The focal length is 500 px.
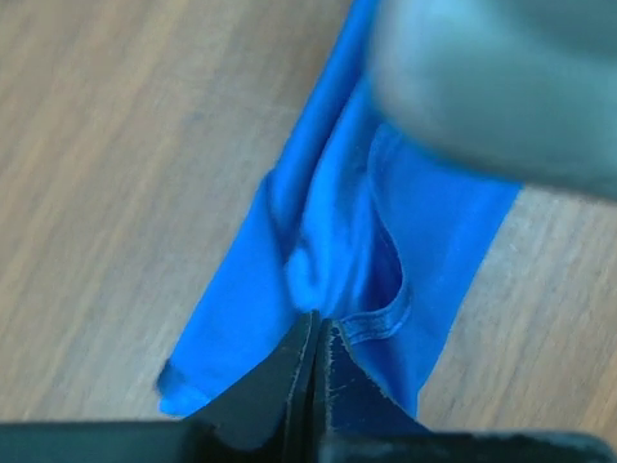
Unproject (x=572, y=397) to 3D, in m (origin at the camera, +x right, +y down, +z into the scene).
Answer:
(0.098, 0.062, 0.177)

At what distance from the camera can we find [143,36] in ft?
0.623

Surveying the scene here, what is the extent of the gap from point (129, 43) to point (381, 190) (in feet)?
0.351

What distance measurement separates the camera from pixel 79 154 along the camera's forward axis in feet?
0.619

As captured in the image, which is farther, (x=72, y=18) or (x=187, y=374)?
(x=72, y=18)

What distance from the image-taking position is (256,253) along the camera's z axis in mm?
174

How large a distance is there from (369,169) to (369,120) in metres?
0.017

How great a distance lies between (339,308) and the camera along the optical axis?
16.8 cm

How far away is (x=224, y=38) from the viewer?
18.9cm

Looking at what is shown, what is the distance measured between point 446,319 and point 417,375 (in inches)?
0.89

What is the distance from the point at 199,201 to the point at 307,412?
0.118 metres

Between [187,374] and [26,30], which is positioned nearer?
[187,374]

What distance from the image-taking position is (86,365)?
185 mm

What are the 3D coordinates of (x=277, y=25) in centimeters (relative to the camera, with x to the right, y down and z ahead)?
(-1.1, -7.6, 18.8)

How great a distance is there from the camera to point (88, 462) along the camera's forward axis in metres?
0.033

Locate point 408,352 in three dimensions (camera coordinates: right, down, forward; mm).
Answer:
(36, 43, 174)

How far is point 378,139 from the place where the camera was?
17.5 centimetres

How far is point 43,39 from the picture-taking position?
0.628 ft

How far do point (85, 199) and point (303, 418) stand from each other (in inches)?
5.51
